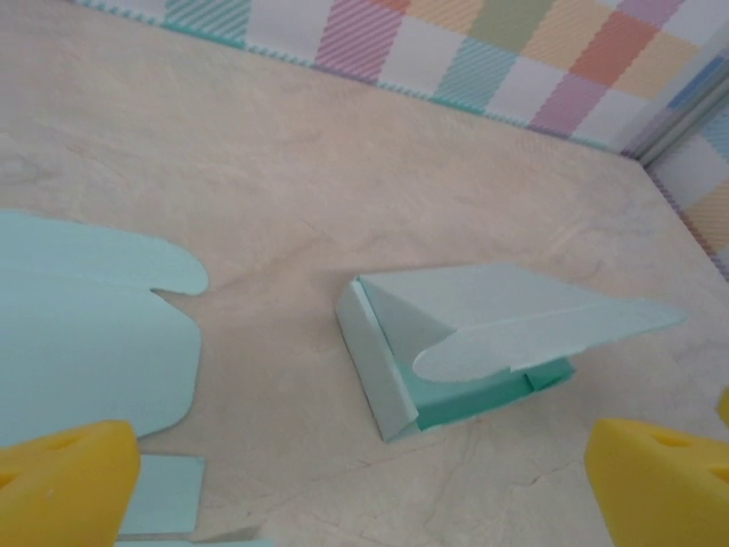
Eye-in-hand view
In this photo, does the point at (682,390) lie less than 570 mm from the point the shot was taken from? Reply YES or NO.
YES
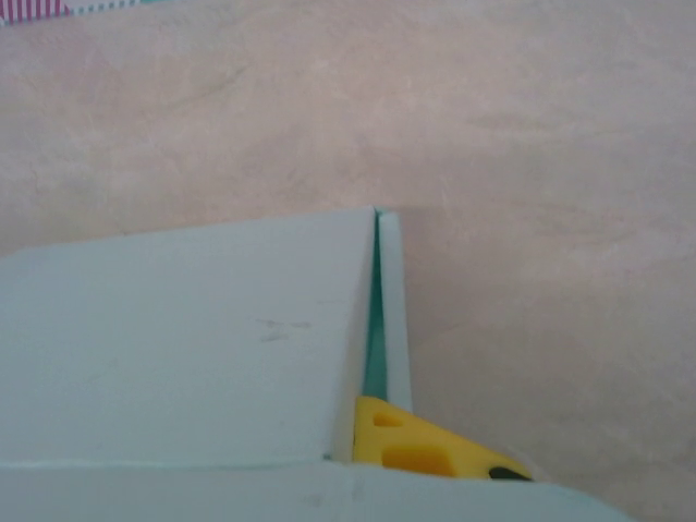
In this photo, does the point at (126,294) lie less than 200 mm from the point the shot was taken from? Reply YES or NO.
YES
